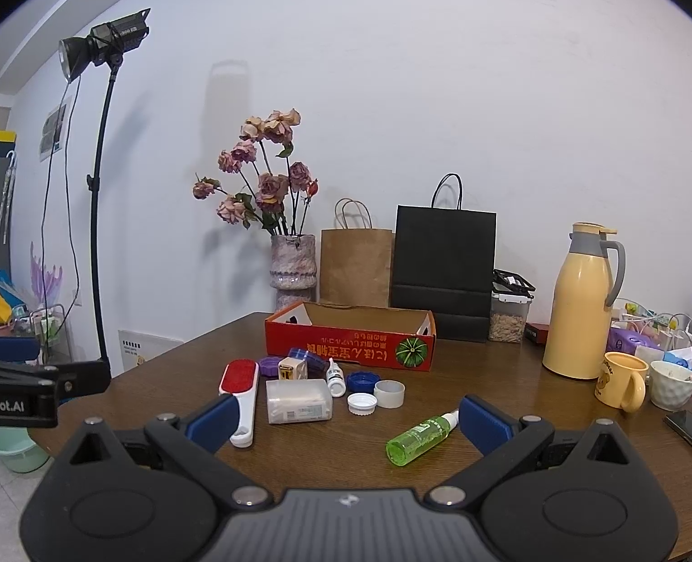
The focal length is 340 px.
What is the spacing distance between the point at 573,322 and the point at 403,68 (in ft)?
2.721

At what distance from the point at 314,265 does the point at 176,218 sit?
0.589 m

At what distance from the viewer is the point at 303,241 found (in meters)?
0.881

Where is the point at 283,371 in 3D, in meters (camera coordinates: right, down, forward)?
(-0.098, 0.139, 0.502)

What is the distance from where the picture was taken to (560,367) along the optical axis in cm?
55.6

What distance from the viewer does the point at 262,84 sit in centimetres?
96.6

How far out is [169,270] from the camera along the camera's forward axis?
113.7 centimetres

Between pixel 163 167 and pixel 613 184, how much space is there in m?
1.528

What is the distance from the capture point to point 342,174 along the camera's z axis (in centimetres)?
94.3

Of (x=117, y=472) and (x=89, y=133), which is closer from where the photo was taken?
(x=117, y=472)

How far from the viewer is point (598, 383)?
452 mm

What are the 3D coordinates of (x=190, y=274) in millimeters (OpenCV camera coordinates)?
(-554, -34, 1113)

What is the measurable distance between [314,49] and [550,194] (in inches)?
33.49

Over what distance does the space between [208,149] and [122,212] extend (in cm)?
50.3

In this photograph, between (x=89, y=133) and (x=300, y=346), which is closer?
(x=300, y=346)

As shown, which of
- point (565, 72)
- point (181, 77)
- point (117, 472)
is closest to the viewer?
point (117, 472)

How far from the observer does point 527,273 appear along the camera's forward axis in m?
0.845

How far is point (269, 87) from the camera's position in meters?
0.961

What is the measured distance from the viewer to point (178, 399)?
43.5 cm

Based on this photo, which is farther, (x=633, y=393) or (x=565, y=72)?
(x=565, y=72)

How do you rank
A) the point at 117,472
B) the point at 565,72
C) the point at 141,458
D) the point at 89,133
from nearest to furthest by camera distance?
the point at 117,472
the point at 141,458
the point at 565,72
the point at 89,133

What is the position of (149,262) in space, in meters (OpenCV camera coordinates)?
(-0.771, -0.089, 1.160)

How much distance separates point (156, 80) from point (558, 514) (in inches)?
63.30
